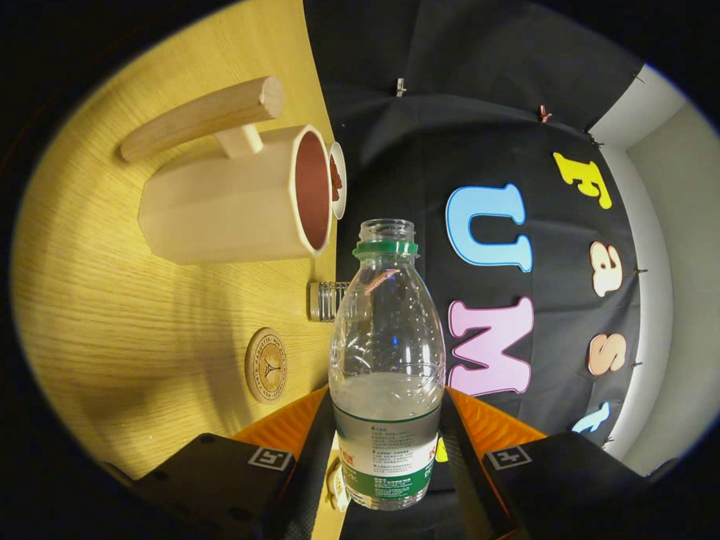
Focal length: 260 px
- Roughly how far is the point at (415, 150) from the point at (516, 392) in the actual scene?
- 102.0 centimetres
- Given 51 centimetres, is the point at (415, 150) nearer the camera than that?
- no
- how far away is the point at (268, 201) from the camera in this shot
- 6.6 centimetres
